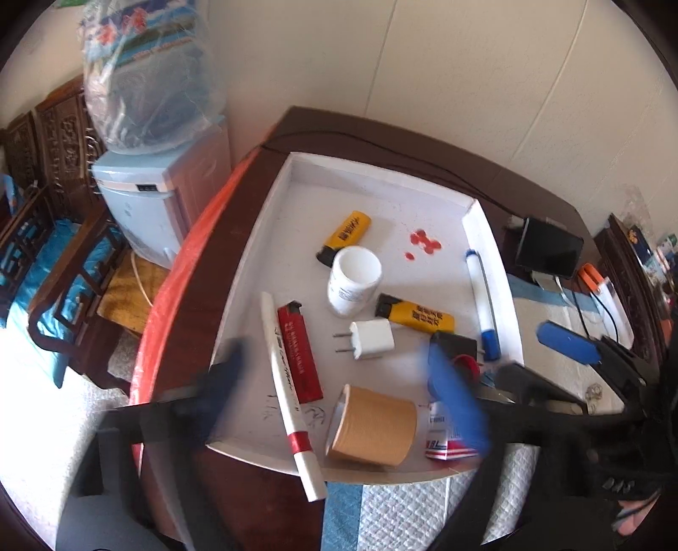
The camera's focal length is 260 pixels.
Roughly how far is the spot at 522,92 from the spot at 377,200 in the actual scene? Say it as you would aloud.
forty-seven centimetres

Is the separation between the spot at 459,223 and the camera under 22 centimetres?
no

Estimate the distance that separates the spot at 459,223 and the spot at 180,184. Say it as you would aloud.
forty-eight centimetres

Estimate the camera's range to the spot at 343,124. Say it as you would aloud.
forty-two centimetres

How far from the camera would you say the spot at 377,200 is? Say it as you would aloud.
thirty-one centimetres

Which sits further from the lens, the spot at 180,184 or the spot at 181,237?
the spot at 181,237

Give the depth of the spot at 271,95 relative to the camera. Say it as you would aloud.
forty-seven centimetres

